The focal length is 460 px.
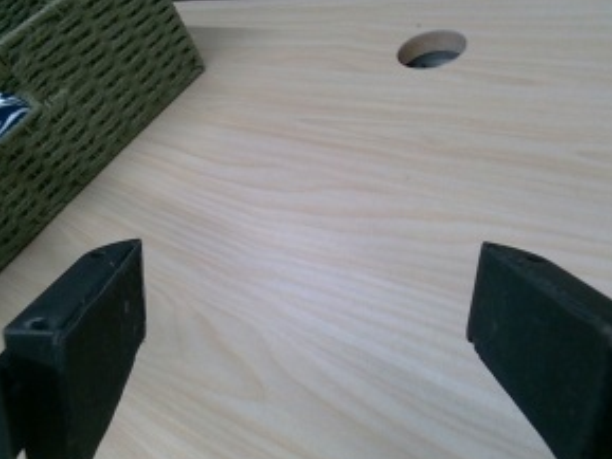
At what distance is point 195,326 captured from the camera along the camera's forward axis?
257 mm

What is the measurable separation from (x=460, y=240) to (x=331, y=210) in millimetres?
76

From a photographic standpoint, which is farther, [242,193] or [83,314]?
[242,193]

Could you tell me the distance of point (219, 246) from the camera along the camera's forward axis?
11.45 inches

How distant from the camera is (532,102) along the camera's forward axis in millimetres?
293

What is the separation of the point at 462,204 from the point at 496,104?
0.273 feet

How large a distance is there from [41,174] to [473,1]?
36.9cm

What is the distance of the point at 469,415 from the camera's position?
0.193 metres

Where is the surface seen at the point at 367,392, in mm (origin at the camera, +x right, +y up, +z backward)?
(27, -73, -210)

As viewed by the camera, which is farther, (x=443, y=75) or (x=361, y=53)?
(x=361, y=53)

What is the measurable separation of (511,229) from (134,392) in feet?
0.704

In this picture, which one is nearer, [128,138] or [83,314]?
[83,314]

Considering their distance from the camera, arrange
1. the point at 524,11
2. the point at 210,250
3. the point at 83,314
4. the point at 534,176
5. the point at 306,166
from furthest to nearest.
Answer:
the point at 524,11 > the point at 306,166 > the point at 210,250 > the point at 534,176 > the point at 83,314

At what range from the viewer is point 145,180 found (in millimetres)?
358

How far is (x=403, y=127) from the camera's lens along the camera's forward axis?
31.2 cm

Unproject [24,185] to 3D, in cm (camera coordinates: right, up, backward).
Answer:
(-21.7, 3.4, -33.4)

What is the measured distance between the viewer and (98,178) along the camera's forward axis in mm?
379

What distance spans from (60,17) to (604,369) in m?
0.384

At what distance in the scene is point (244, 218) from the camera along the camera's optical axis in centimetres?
30.0

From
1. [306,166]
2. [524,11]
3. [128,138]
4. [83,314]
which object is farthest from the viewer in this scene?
[128,138]

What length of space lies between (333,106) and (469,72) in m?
0.095

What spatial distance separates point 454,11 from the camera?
38.0 centimetres

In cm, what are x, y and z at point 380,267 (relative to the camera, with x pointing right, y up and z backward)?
(3.9, -2.0, -24.9)
